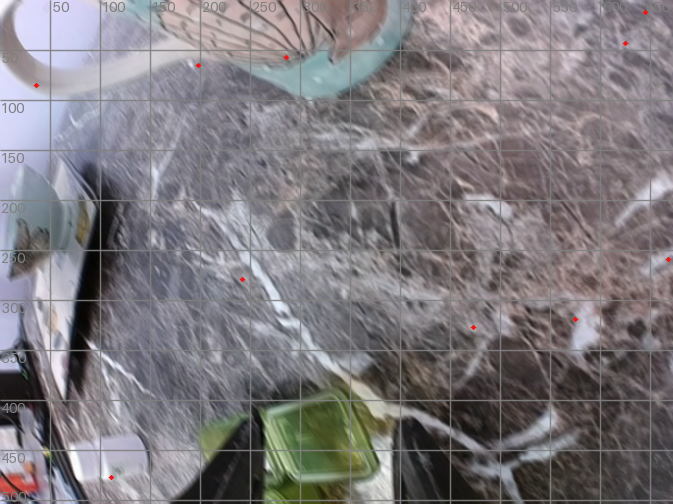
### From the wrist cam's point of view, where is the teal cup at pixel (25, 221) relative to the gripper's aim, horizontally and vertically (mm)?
Translate 272 millimeters left and 7 millimeters up.

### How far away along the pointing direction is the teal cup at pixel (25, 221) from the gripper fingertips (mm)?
I'd say 171 millimeters.

